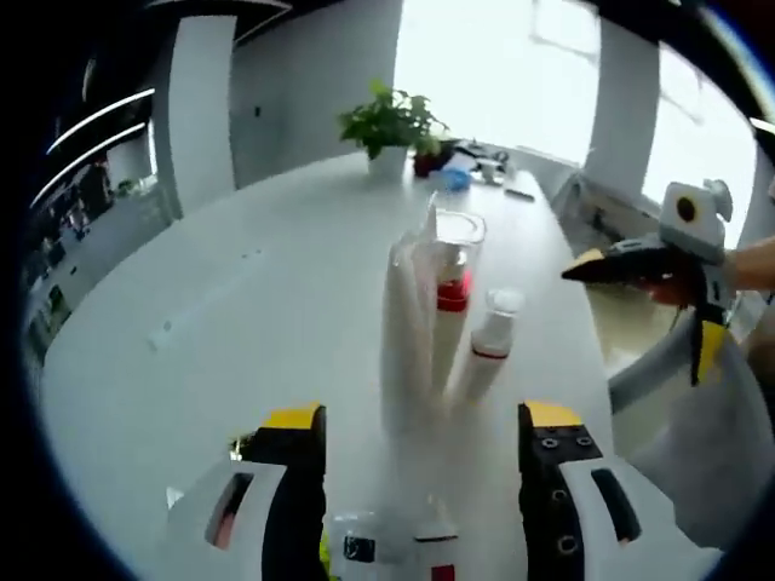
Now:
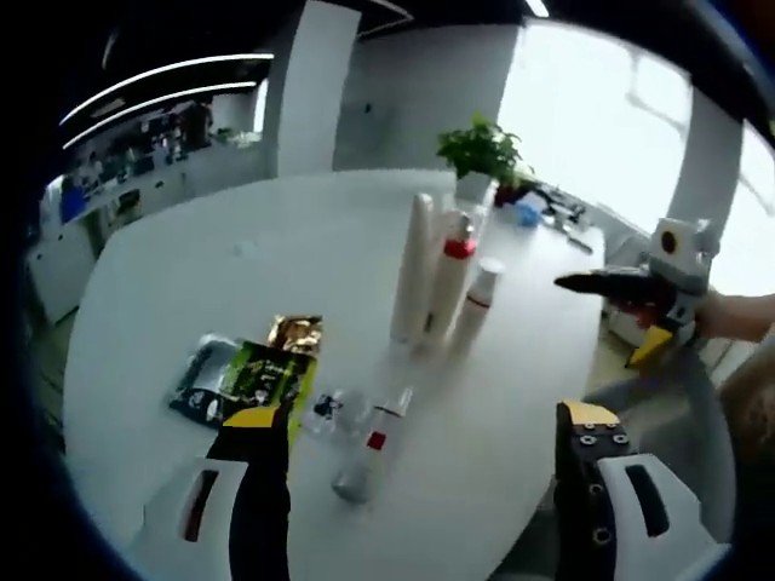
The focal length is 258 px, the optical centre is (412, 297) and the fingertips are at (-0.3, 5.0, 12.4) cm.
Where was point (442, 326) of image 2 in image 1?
[441, 382]
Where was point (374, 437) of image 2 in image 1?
[437, 571]
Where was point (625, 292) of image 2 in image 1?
[638, 268]
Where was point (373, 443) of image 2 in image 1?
[439, 578]
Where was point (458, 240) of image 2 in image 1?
[449, 282]
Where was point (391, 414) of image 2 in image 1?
[441, 540]
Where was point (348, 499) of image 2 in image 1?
out of view
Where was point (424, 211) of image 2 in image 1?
[405, 274]
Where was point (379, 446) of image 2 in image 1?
[450, 579]
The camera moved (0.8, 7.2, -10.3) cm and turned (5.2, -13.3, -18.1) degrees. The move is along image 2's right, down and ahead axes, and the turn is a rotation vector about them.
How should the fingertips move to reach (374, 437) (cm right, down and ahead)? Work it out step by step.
Same point in image 1: (437, 571)
Lens distortion: too large to triangulate
Depth ≈ 17.8 cm
Right of the camera ≈ -2.9 cm
Down from the camera ≈ 10.9 cm
From the fingertips = (right, down, depth) - fingertips = (-2.9, 10.9, 17.8) - (-0.3, 5.0, 12.4) = (-2.6, 5.9, 5.4) cm
Would the fingertips close on that exact spot? no
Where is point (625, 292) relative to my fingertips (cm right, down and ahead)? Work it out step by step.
Same point in image 1: (638, 268)
Lens distortion: too large to triangulate
Depth ≈ 21.5 cm
Right of the camera ≈ 23.9 cm
Down from the camera ≈ -0.6 cm
From the fingertips = (right, down, depth) - fingertips = (23.9, -0.6, 21.5) - (-0.3, 5.0, 12.4) = (24.2, -5.6, 9.1) cm
Would the fingertips close on that exact spot? no
